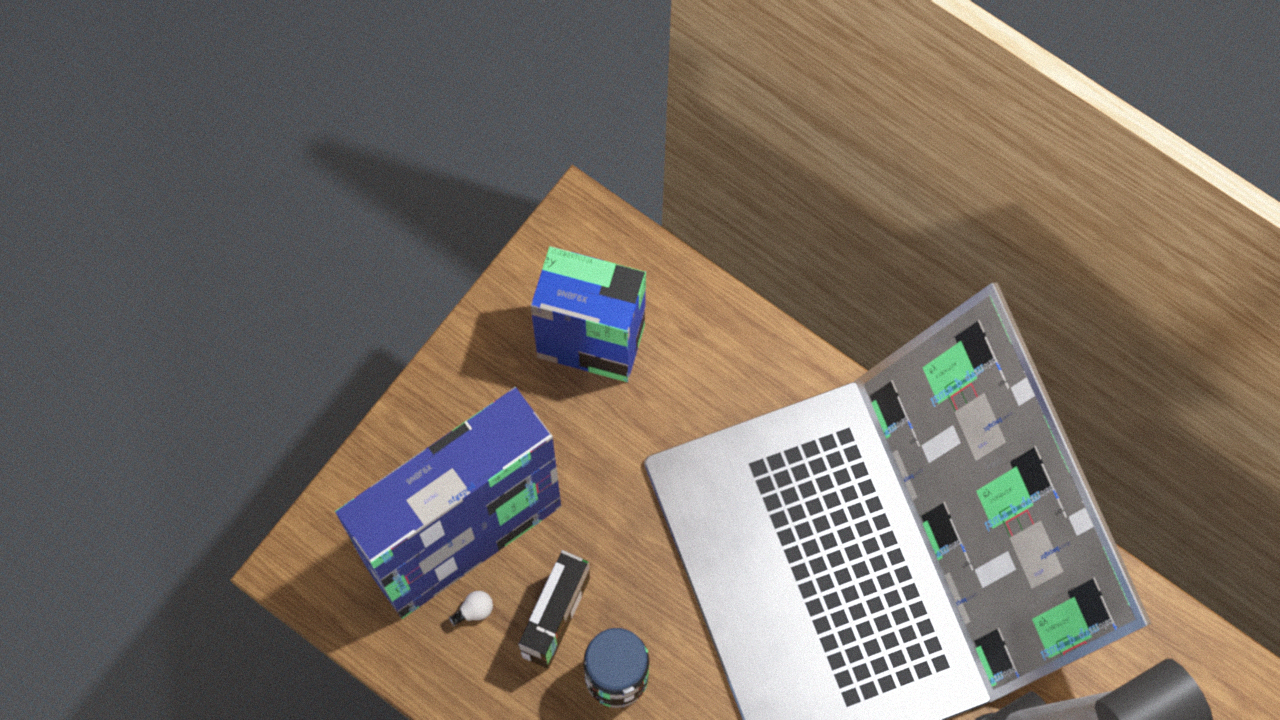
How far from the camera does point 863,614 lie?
6.744 feet

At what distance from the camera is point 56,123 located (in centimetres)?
296.4

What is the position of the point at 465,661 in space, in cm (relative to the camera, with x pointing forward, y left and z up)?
(205.2, 17.2, -29.8)

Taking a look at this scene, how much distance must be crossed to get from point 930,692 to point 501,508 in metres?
0.462

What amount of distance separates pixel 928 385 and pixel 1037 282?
0.715 feet

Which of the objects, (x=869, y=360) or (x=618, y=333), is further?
(x=869, y=360)

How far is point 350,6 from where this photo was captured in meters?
3.023

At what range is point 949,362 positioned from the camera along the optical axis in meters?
2.027

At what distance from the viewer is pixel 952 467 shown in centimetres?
203.8

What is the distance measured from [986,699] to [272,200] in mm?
1361

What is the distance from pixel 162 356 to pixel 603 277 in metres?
1.061

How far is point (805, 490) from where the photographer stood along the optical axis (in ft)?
6.870

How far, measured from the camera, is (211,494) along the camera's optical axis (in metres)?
2.799

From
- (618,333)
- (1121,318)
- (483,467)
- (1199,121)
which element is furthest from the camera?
(1199,121)

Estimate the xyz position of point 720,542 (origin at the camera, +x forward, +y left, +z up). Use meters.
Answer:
(2.078, -0.081, -0.183)

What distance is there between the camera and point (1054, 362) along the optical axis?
2.332 metres

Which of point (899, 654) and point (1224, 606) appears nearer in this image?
point (899, 654)
